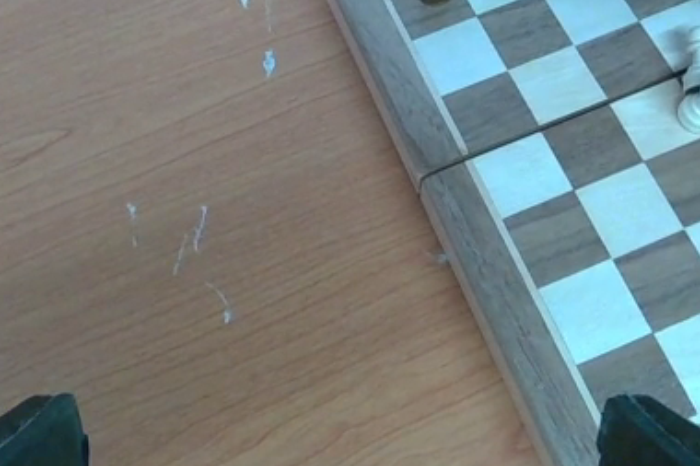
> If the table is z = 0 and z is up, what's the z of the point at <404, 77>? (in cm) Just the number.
2.5
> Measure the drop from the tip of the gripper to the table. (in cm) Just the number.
19.2
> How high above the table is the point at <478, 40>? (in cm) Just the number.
2.5
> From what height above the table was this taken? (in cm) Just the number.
29.3
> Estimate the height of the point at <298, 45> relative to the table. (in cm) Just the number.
0.0
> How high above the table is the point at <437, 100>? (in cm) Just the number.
2.5
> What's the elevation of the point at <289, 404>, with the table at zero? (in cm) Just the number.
0.0
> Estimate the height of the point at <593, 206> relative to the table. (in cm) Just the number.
2.6
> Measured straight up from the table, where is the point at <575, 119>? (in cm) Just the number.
2.6
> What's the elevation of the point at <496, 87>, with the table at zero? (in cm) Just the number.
2.5
